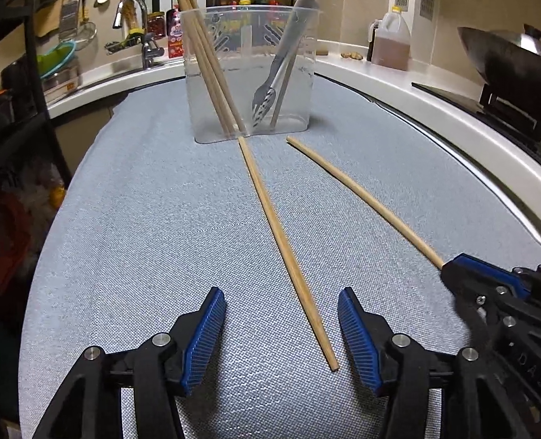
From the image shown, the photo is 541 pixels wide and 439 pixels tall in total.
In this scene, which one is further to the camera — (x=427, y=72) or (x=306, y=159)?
(x=427, y=72)

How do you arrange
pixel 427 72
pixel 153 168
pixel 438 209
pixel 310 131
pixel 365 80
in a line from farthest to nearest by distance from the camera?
1. pixel 427 72
2. pixel 365 80
3. pixel 310 131
4. pixel 153 168
5. pixel 438 209

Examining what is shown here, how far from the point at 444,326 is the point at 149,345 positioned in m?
0.148

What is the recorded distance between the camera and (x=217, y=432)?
0.074 metres

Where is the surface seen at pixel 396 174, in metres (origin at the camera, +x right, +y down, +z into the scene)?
(0.124, -0.045, 0.221)

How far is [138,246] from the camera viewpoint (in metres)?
0.153

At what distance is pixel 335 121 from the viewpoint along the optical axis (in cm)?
31.8

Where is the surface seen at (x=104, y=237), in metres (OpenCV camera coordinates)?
(-0.127, 0.013, 0.158)

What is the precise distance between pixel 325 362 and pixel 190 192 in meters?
0.161

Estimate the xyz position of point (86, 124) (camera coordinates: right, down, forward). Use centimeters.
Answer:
(-57.8, -30.0, 57.4)

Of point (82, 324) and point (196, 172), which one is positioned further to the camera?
point (196, 172)

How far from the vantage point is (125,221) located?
17.2cm

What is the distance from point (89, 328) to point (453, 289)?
22.0 centimetres

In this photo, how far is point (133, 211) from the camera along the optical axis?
0.593 ft

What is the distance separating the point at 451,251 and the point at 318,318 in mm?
118

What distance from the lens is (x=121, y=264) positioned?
0.141 metres

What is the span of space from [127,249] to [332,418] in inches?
6.26

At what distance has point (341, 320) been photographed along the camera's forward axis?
0.112 meters

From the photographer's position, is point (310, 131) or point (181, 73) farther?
point (181, 73)

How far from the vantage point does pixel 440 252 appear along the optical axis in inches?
5.81

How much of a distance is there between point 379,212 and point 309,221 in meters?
0.059

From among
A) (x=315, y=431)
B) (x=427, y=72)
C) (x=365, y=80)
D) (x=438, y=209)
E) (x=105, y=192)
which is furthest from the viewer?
(x=427, y=72)

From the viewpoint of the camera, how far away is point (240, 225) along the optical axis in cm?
16.9
